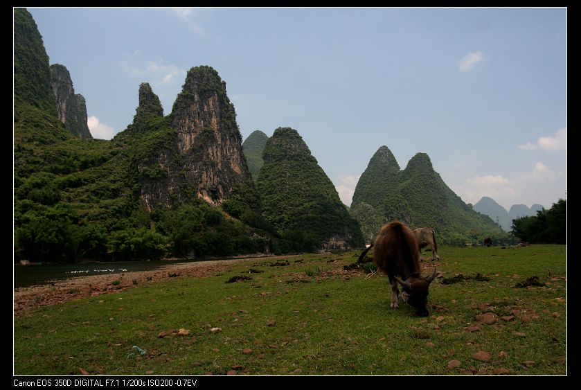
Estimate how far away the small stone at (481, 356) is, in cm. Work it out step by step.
Edge pixels: (473, 354), (491, 358)
Physical size ≈ 26.1 cm
Apparent size = √((491 − 473)² + (358 − 354)²) = 18 px
Focal length ≈ 350 px
Distance from the camera = focal length × physical size ÷ apparent size = 350 × 26.1 ÷ 18 = 507.5 cm
